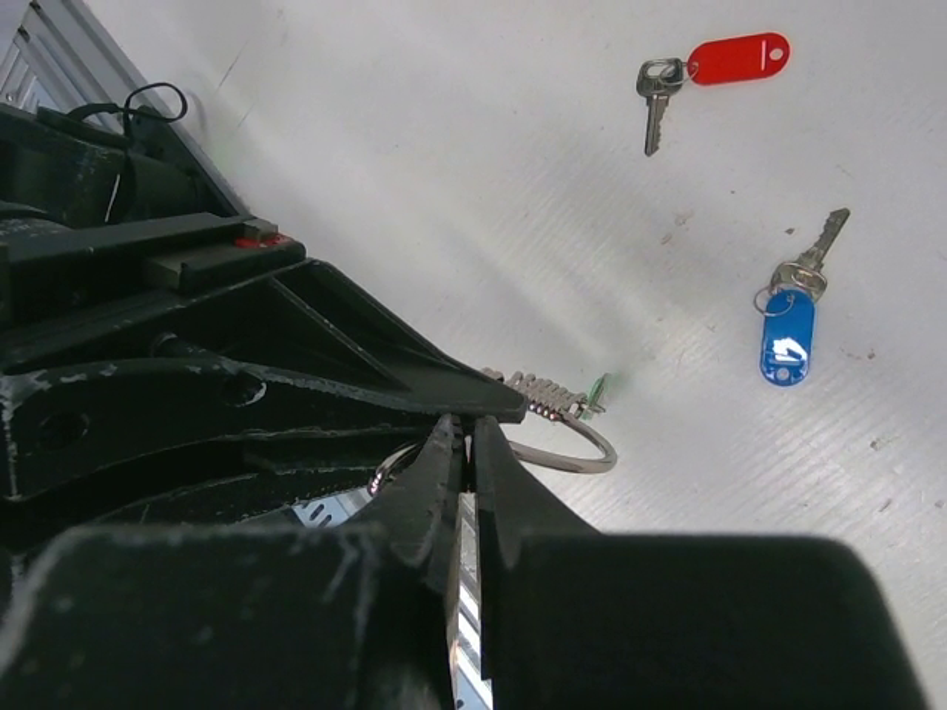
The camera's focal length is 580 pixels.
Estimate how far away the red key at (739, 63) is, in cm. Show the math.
True size ≈ 2.3 cm
Opposite edges: (735, 37), (742, 80)
Apparent size = √((742 - 735)² + (80 - 37)²) = 44 px
Depth = focal length · true size / apparent size = 580 · 2.3 / 44 = 30.3 cm
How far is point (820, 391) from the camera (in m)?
0.29
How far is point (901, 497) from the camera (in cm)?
27.3
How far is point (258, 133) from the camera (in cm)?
44.2
